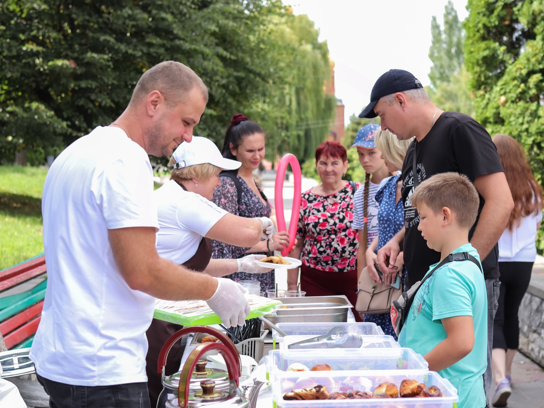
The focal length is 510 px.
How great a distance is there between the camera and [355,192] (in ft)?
13.1

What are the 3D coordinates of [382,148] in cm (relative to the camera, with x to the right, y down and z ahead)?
(72, -36, 334)

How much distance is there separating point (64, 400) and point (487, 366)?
175 centimetres

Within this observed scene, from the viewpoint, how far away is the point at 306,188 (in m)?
27.6

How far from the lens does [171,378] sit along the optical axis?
153 centimetres

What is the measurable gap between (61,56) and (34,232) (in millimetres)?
4109

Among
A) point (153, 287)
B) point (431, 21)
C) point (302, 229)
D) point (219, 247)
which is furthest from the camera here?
point (431, 21)

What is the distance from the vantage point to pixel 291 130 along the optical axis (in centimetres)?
2551

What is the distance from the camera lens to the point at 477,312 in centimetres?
184

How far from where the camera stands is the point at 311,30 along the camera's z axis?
90.3 feet

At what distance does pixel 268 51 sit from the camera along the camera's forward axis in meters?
14.4

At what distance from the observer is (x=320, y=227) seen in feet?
13.4

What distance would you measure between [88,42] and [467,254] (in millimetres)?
10901

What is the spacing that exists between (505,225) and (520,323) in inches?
144

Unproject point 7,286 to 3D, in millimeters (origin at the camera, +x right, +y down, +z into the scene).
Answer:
(-1891, 590, 3731)

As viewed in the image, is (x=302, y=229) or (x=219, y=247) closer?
(x=219, y=247)

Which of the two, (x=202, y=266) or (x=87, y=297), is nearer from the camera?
(x=87, y=297)

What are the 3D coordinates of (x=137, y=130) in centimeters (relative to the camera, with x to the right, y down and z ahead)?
(-43, -24, 167)

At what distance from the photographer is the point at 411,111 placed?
2440 millimetres

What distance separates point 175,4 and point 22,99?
3.91 m

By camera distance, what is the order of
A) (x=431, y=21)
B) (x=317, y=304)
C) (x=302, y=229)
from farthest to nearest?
(x=431, y=21), (x=302, y=229), (x=317, y=304)

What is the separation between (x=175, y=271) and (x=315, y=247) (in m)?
2.66

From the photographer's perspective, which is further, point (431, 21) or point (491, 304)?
point (431, 21)
